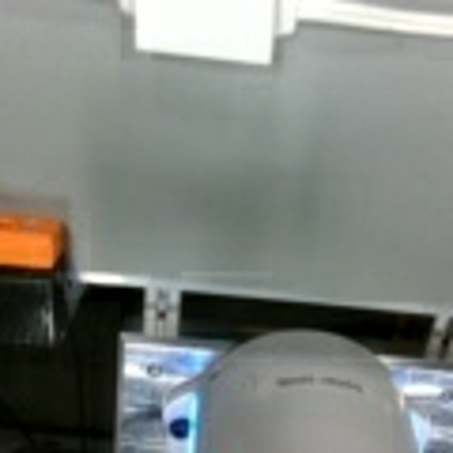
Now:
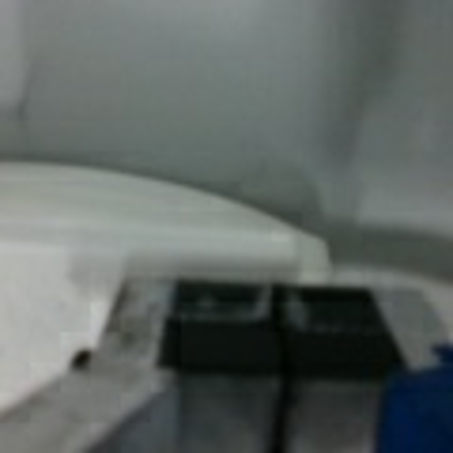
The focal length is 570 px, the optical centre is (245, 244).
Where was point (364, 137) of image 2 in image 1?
out of view
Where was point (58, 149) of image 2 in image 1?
out of view
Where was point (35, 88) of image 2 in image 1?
out of view
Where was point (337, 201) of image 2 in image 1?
out of view
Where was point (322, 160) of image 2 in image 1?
out of view
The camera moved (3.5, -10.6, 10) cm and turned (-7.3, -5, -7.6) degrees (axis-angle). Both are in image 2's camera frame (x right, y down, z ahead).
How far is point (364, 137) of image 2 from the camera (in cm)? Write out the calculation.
Match in image 1: out of view, so can't triangulate
Depth ≈ 7.4 cm
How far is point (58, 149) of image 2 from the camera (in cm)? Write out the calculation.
Match in image 1: out of view, so can't triangulate
Depth ≈ 7.9 cm
